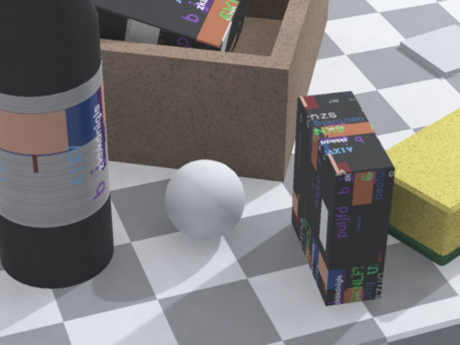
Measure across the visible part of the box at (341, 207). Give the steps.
True size ≈ 10.8 cm
Endpoints: (337, 304), (348, 91)
Apparent size = √((348 − 337)² + (304 − 91)²) = 213 px
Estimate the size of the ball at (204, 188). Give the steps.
True size ≈ 4.2 cm
Endpoints: (204, 159), (204, 239)
Apparent size = 239 − 159 = 80 px
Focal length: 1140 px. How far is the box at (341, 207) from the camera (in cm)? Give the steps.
Distance = focal length × true size ÷ apparent size = 1140 × 10.8 ÷ 213 = 57.8 cm
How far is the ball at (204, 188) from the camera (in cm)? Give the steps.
Distance = focal length × true size ÷ apparent size = 1140 × 4.2 ÷ 80 = 59.9 cm
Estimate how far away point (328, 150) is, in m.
0.54
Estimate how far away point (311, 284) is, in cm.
58.3
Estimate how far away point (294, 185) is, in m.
0.61
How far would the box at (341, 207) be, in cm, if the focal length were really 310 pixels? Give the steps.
Distance = focal length × true size ÷ apparent size = 310 × 10.8 ÷ 213 = 15.7 cm
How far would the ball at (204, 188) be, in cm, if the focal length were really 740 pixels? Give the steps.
Distance = focal length × true size ÷ apparent size = 740 × 4.2 ÷ 80 = 38.9 cm
